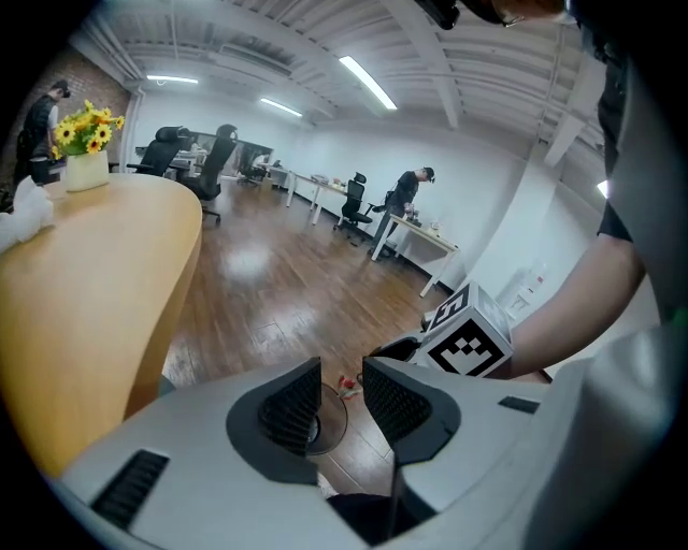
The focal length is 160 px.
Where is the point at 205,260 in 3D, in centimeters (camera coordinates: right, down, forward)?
(-110.3, -11.0, 108.3)

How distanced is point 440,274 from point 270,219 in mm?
2571

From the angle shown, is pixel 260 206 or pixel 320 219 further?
pixel 320 219

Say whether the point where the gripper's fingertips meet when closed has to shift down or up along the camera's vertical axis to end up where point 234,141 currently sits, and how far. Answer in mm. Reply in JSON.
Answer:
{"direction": "up", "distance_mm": 1467}

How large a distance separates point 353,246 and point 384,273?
2.443 feet

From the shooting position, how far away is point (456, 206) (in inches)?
88.96

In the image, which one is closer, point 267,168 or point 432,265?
point 432,265

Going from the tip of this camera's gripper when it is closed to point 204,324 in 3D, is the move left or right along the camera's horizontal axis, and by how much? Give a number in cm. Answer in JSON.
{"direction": "left", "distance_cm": 74.8}

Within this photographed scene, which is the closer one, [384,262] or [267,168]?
[384,262]

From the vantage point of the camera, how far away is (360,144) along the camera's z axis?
315.4 cm

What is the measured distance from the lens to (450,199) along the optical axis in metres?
2.288

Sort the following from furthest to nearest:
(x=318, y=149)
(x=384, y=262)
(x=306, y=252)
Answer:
(x=318, y=149)
(x=384, y=262)
(x=306, y=252)

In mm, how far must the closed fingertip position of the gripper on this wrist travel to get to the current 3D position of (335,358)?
867

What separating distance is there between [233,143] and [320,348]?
6.955 feet

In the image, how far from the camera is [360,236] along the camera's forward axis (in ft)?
10.771

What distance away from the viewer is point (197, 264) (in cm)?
100.8

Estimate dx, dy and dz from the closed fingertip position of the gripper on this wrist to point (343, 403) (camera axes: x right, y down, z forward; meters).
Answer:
(-0.005, 0.567, 0.548)

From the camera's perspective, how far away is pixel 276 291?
1.137 metres

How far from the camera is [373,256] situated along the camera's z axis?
240.1 centimetres

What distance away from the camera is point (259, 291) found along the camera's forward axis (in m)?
1.068

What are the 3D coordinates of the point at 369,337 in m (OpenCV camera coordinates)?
(0.185, 0.447, 1.086)

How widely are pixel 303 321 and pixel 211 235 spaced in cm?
136.9

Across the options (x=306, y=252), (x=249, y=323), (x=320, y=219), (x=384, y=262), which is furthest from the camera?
(x=320, y=219)

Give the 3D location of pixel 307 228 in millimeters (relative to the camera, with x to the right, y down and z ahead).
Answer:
(-569, -750, 2571)

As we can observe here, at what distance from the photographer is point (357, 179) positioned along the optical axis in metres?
2.864

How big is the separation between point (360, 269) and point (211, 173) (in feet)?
6.523

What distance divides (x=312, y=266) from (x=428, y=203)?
2358 mm
